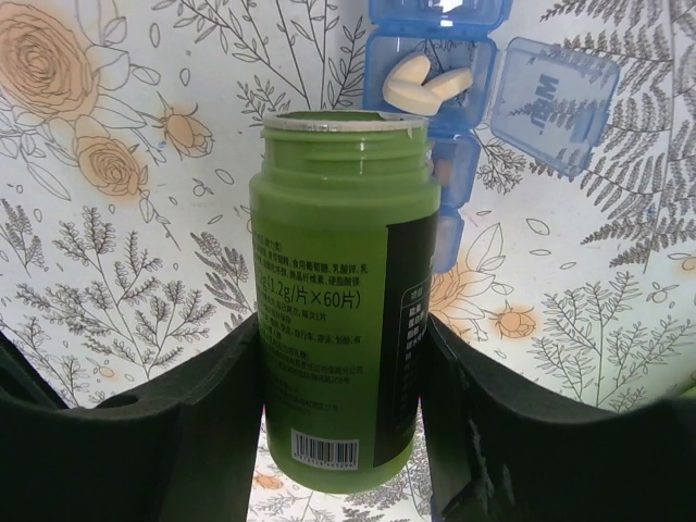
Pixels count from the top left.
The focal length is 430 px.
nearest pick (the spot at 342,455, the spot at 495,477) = The spot at 495,477.
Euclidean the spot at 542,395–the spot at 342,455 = 6.0 cm.
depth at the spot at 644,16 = 13.4 cm.
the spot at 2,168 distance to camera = 18.0 cm.
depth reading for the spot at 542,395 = 7.8 cm.
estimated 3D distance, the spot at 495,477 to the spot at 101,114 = 17.9 cm.
